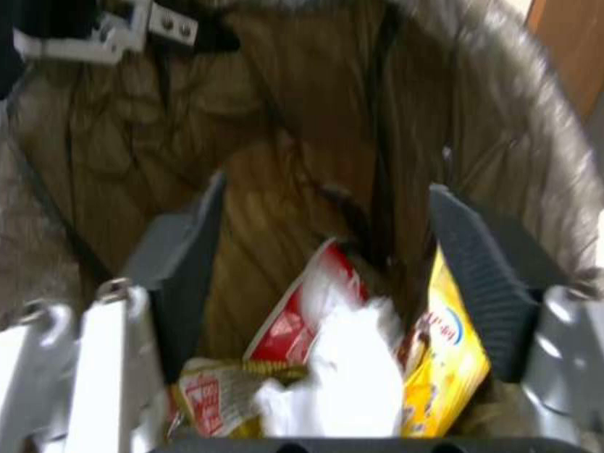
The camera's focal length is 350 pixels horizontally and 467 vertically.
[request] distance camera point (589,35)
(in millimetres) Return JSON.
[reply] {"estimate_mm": 467}
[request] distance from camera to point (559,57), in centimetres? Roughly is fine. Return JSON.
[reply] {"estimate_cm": 45}
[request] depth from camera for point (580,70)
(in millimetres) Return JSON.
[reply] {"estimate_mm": 507}
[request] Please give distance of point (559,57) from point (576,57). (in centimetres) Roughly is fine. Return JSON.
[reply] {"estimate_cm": 6}
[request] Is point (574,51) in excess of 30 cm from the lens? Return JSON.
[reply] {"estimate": true}
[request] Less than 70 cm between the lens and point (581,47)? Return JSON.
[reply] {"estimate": true}
